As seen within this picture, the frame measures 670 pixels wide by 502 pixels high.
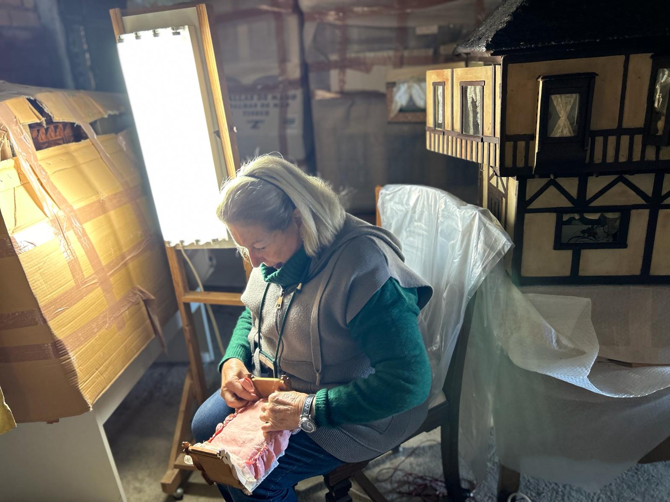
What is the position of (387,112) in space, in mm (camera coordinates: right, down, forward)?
(214, -563, 1948)

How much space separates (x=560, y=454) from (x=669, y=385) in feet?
1.10

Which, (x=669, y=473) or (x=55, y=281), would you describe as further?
(x=669, y=473)

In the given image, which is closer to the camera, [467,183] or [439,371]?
[439,371]

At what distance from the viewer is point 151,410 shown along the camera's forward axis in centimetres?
196

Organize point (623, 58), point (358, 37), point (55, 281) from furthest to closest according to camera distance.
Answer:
1. point (358, 37)
2. point (55, 281)
3. point (623, 58)

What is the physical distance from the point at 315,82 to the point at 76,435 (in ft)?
4.98

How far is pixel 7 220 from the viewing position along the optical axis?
1125 millimetres

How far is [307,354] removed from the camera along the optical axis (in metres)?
1.10

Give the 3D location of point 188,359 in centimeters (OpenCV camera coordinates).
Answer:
(-69, 51, 225)

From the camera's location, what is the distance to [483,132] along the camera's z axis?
1.13 m

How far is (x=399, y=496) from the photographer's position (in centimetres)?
150

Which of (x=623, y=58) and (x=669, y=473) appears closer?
(x=623, y=58)

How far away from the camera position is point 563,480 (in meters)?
1.35

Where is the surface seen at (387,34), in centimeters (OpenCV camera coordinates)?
(20, -84, 186)

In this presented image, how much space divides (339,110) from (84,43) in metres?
1.08

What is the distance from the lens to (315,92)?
1988mm

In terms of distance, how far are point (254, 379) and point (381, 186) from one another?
0.89 meters

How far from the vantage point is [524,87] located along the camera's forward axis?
3.31ft

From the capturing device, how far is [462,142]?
4.13 ft

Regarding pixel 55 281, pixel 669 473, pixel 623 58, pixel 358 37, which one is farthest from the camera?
pixel 358 37

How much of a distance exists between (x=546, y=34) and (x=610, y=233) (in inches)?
19.5

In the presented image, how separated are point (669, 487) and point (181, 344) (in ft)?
6.14
